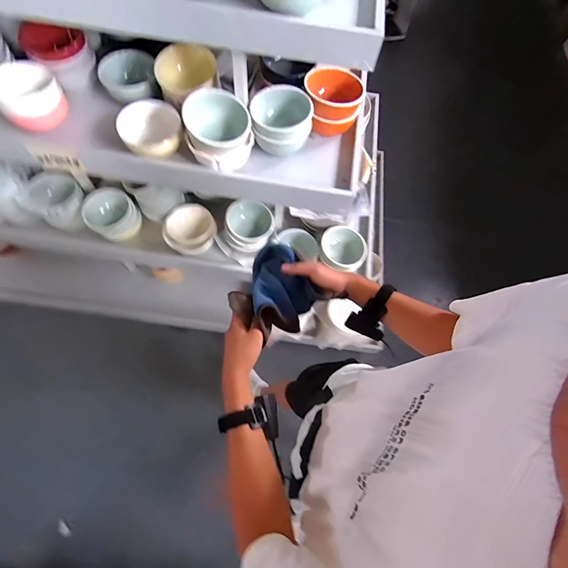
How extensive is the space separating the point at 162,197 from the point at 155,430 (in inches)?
46.07

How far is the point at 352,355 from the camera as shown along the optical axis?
145.3 centimetres

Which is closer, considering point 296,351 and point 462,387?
point 462,387

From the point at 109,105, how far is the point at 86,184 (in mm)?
319

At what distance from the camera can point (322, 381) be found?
0.718m

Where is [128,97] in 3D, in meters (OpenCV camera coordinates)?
(-0.421, -0.502, 0.863)

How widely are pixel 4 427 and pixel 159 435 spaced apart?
76.9 centimetres

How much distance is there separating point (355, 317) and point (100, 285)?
125.8 cm

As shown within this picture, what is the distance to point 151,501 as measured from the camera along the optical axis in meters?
1.371

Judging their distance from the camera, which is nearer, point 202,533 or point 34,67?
point 34,67

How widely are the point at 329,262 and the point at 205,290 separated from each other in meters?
0.680

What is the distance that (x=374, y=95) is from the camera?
151.2 centimetres

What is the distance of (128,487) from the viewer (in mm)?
1401

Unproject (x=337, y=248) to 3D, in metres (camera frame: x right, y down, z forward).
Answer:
(0.194, -0.124, 1.128)

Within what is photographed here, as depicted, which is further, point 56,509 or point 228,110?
point 56,509

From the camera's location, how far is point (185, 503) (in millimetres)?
1388

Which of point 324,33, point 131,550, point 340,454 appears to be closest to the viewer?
point 340,454

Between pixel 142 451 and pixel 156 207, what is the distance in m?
1.196

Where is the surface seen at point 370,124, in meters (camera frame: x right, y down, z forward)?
(0.385, -0.703, 1.420)

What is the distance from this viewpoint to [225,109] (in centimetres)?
77.9

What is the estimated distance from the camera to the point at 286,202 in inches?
33.72

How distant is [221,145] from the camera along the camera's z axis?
743mm

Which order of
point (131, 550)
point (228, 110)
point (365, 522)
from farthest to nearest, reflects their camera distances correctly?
1. point (131, 550)
2. point (228, 110)
3. point (365, 522)
